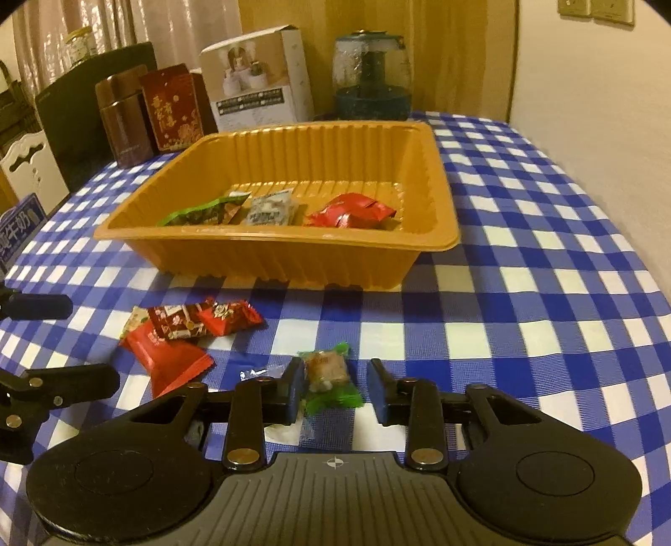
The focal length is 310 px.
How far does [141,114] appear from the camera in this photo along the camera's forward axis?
1.402ft

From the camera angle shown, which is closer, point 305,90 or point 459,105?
point 305,90

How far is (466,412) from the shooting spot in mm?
80

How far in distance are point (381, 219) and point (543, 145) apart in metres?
0.383

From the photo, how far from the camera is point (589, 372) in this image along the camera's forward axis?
0.151 metres

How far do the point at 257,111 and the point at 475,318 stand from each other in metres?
0.411

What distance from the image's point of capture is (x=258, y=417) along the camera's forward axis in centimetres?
7.1

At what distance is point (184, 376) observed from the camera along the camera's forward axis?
173 millimetres

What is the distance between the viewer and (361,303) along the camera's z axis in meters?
0.211

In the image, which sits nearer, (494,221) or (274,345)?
(274,345)

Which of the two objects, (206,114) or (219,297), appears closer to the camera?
(219,297)

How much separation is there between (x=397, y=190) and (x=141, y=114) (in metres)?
0.488

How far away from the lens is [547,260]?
22.5 centimetres

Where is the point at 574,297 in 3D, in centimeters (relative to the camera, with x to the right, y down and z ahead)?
(19.0, 0.5, 19.5)

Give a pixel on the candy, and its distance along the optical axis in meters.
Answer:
(326,370), 0.161 meters

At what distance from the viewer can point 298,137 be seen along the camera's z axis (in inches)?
12.30

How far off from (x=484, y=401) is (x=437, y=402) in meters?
0.014

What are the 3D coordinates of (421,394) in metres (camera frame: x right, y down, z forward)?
(0.025, 0.029, 0.084)
